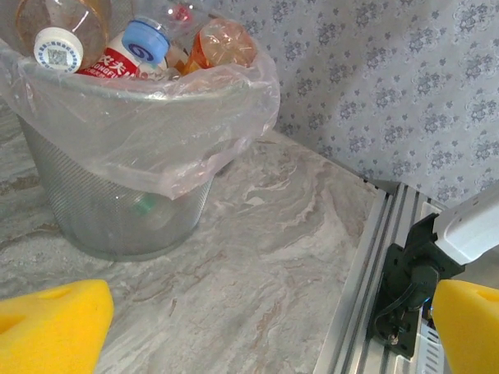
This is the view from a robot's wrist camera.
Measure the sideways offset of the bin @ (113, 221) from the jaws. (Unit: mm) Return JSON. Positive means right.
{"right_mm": -181}
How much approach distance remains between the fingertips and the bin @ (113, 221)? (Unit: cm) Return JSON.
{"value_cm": 24.2}
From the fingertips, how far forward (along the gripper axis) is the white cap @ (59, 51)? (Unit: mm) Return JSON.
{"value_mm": 178}
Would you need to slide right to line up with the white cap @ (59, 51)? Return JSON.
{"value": false}
